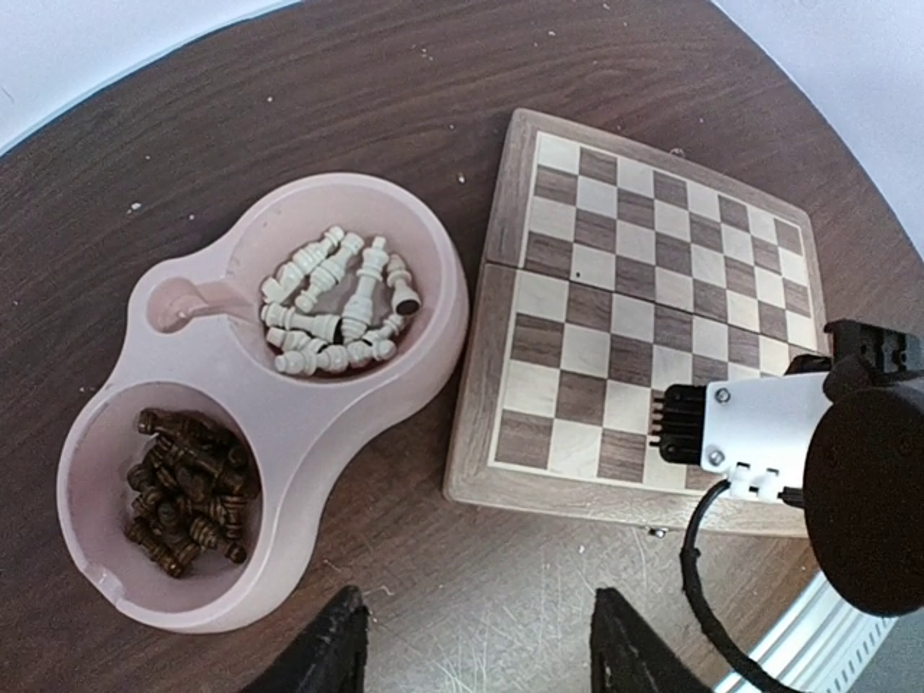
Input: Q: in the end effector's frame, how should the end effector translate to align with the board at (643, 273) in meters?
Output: Right: 0.110 metres; up: 0.011 metres
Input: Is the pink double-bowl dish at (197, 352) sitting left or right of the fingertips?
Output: Left
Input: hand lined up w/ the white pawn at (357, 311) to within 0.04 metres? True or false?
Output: False
